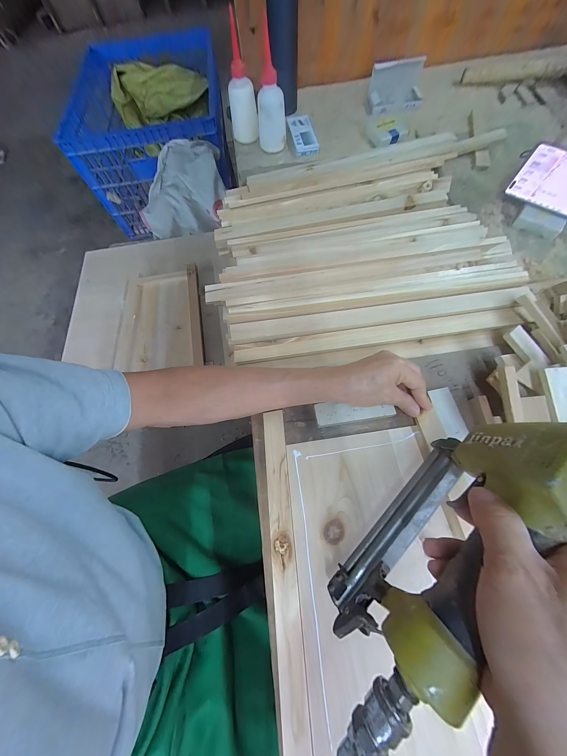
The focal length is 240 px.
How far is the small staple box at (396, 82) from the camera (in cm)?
59.1
